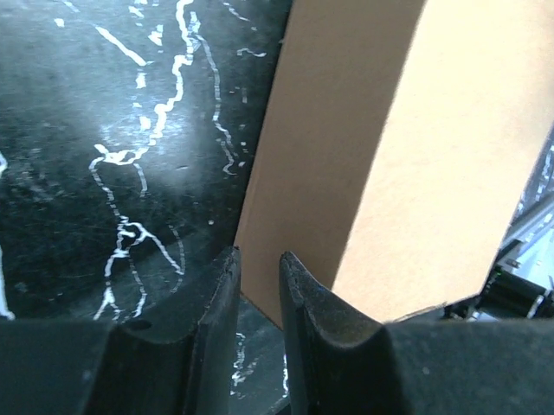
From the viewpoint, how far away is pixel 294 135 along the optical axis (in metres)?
0.152

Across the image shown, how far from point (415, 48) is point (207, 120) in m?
0.079

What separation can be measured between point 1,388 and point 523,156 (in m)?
0.261

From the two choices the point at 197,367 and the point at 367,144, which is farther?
the point at 367,144

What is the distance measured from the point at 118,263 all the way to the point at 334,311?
9.7 centimetres

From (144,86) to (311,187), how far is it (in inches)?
2.80

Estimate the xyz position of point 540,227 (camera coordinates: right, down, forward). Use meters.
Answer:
(0.435, 0.034, 0.626)

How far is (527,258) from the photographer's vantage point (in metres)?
0.640

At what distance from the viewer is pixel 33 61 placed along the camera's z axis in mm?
104

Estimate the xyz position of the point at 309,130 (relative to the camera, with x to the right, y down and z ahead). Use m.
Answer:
(0.013, -0.030, 0.147)

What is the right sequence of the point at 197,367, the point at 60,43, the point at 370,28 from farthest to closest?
1. the point at 370,28
2. the point at 60,43
3. the point at 197,367

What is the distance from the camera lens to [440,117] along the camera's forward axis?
149mm

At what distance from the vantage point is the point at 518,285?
46.6 cm

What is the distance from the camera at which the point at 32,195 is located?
11.6 centimetres

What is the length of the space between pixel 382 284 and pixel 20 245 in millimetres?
143

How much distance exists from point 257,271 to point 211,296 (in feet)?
0.262

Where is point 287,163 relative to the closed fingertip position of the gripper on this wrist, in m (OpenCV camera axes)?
(0.012, -0.037, 0.006)

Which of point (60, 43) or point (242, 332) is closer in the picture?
point (60, 43)

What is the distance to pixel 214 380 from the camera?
0.271 feet

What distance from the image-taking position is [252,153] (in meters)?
0.170

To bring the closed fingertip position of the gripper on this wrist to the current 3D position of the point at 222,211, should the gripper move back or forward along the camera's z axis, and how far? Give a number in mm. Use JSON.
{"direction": "forward", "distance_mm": 21}

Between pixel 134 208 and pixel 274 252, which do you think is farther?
pixel 274 252

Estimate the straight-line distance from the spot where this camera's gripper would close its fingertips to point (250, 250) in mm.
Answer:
24

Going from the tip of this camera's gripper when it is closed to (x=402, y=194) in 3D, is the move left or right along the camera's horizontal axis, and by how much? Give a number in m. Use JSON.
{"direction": "right", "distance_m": 0.058}

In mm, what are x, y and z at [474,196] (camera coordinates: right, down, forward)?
(104, -6, 199)

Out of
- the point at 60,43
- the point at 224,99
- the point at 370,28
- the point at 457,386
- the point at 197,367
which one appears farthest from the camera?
the point at 224,99

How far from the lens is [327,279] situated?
0.149 metres
